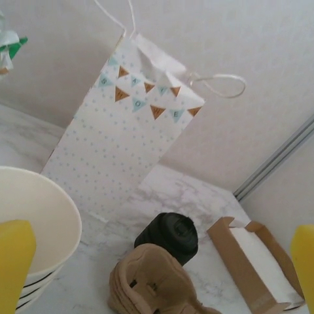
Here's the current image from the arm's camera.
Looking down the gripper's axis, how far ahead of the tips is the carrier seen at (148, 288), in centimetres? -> Around 14.8 cm.
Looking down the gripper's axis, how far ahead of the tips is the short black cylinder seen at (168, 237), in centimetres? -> Around 21.4 cm.
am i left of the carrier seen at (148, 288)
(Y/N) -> N.
